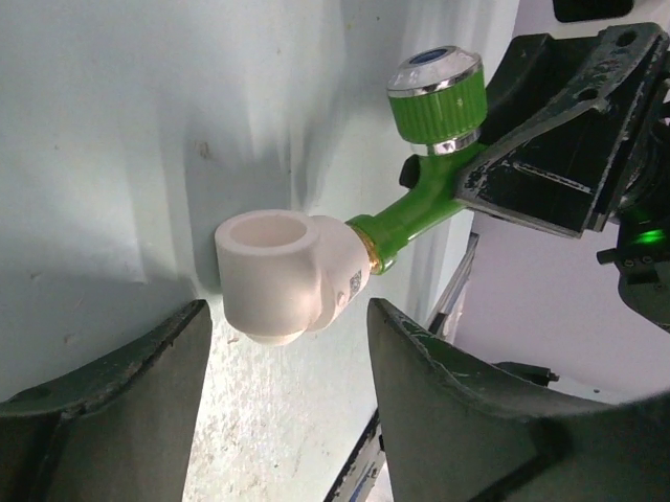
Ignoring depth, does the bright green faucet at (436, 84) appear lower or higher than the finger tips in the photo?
Higher

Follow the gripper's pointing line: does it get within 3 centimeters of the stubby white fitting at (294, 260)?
Yes

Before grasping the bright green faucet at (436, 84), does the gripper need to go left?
No

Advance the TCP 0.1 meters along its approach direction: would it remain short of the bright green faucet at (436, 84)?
No

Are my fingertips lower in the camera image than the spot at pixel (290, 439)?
No

